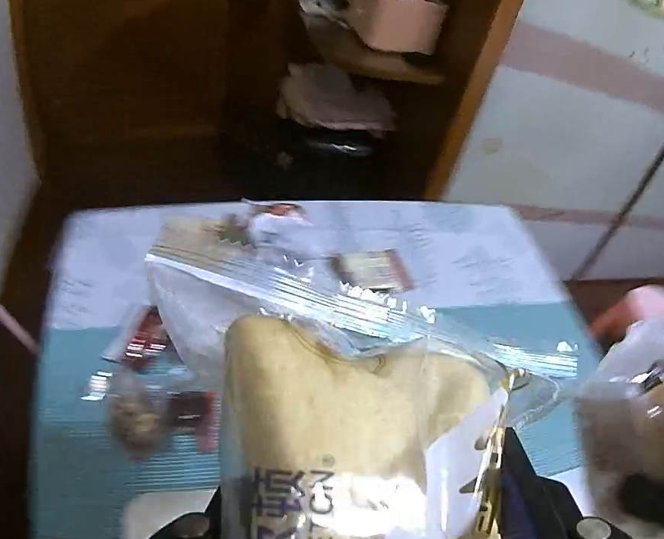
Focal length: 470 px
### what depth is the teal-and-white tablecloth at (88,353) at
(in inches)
16.8 inches

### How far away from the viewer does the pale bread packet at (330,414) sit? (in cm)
7.9 centimeters

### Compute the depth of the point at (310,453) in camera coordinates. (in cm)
7.4 centimeters

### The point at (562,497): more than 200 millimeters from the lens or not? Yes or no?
No

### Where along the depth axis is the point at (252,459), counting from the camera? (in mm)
73 millimeters

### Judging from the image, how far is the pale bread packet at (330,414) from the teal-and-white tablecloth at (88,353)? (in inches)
17.0 inches

